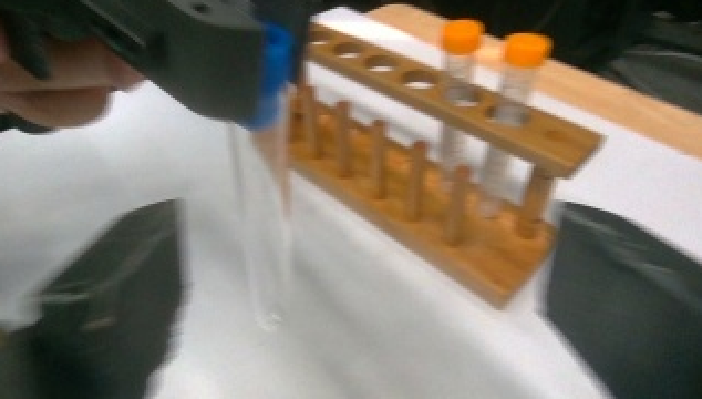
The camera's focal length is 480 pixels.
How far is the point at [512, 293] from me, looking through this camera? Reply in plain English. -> The point at [512, 293] is at a depth of 274 mm.
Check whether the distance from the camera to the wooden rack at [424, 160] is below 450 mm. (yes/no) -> yes
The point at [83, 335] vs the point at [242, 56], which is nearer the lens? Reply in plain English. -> Of the point at [83, 335] and the point at [242, 56], nearest the camera position is the point at [83, 335].
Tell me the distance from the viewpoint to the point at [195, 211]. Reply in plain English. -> In camera coordinates, the point at [195, 211] has a depth of 338 mm.
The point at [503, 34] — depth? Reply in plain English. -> The range from the camera to the point at [503, 34] is 1547 mm.
